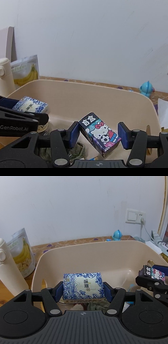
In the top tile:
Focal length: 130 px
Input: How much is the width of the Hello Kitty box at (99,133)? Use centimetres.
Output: About 2.6 centimetres.
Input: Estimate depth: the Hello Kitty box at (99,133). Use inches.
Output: Close to 4.8 inches.
